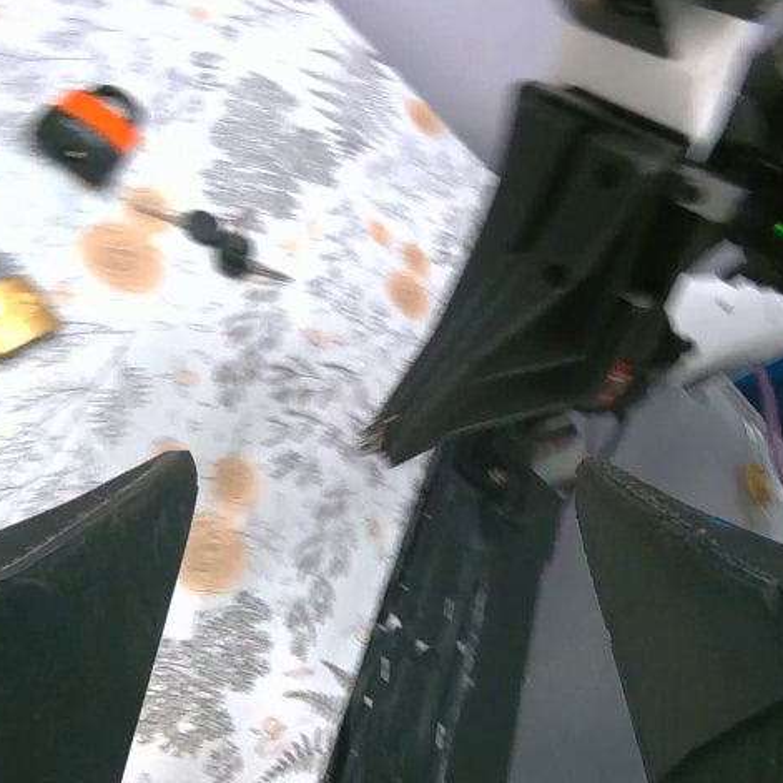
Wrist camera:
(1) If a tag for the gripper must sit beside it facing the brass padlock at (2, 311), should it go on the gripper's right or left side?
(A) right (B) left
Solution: (B) left
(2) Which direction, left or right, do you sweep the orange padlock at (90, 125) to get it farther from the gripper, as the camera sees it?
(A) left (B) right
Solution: (A) left
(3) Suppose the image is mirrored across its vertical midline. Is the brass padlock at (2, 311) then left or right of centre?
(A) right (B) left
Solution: (A) right
